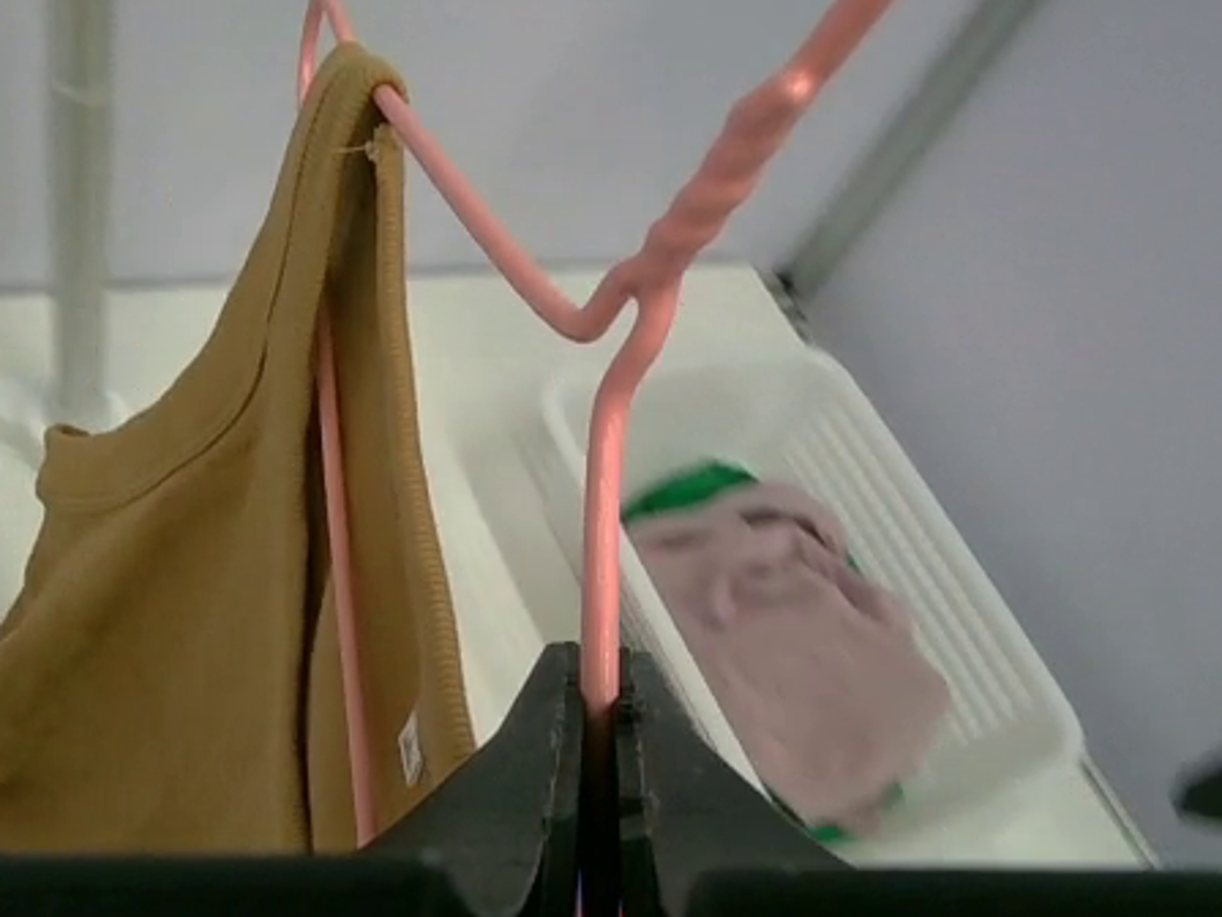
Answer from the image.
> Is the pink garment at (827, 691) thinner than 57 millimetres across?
no
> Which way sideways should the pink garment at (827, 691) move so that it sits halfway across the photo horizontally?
left
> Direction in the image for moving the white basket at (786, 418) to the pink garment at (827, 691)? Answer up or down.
down
